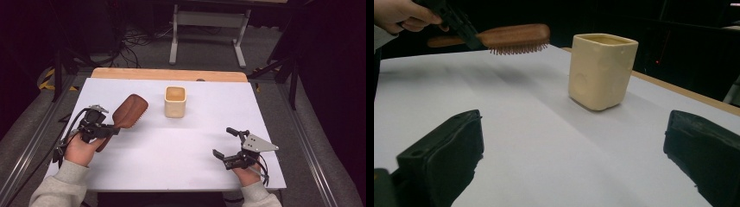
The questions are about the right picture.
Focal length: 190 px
camera to the surface at [408, 9] longer than camera to the surface at [706, 60]?

no

What's the range from the camera to the bristles @ [516, 49]?

37.1 cm or so.

In this photo, does the surface at [685, 70] lie less than 300 cm from the point the shot was taken from?

yes

How much distance separates the camera from the surface at [399, 13]?

31.7 cm or so.

